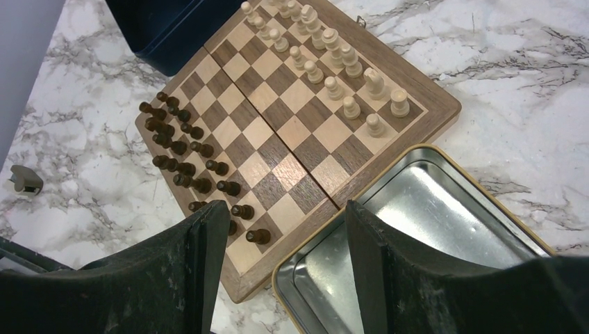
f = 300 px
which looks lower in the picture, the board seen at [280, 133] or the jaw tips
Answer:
the jaw tips
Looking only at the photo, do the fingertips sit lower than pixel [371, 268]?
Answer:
no
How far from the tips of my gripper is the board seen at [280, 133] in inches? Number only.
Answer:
7.3
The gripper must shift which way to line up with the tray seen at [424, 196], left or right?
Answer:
right
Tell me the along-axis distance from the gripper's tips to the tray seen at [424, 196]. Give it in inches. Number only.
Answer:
3.0
